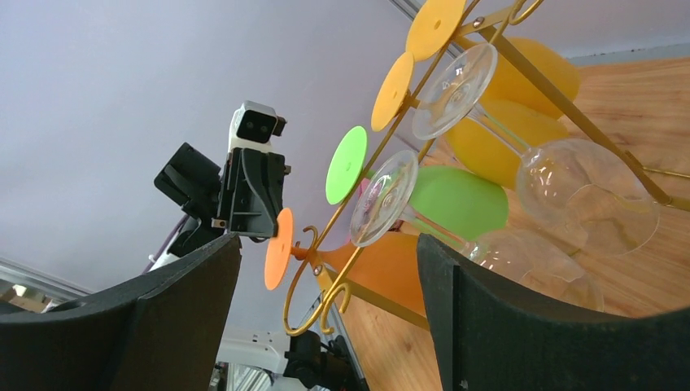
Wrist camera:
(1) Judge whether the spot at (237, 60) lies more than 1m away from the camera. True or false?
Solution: false
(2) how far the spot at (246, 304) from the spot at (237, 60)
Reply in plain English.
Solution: The spot at (237, 60) lies at a distance from the spot at (246, 304) of about 0.627m.
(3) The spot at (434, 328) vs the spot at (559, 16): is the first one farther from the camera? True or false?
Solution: false
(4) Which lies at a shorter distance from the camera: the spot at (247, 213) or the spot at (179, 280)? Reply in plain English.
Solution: Of the spot at (247, 213) and the spot at (179, 280), nearest the camera position is the spot at (179, 280).
